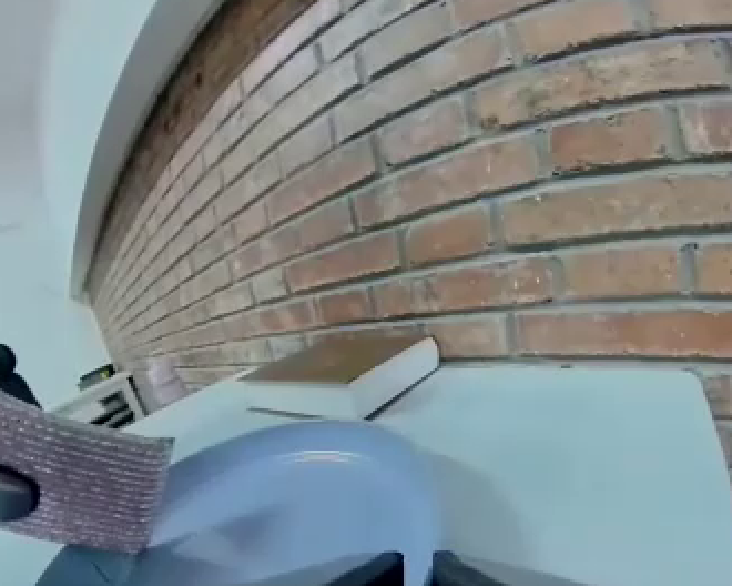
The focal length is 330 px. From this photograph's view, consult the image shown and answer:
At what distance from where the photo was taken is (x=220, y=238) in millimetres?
718

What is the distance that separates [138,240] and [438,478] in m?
1.29

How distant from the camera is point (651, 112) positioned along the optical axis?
22.7cm

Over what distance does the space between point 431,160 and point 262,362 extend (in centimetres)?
53.7

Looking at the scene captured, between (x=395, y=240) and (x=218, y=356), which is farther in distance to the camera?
(x=218, y=356)

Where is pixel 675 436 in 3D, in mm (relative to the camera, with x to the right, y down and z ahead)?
(200, 81, 148)

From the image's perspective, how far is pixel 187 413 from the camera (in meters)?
0.51

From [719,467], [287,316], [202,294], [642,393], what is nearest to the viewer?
[719,467]

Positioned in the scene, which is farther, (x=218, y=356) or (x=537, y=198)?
(x=218, y=356)

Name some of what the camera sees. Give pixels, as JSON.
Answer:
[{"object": "scrubber", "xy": [74, 473]}]

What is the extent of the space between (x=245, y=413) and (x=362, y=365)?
0.20 metres

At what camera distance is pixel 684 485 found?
0.357 ft

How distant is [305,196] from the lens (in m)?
0.52

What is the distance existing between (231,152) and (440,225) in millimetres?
456

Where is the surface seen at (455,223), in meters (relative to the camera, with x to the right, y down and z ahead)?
(0.097, -0.080, 0.370)

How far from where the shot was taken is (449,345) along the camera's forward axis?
1.316ft

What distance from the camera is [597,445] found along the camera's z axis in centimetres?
17.0

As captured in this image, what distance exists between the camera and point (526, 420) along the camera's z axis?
9.01 inches
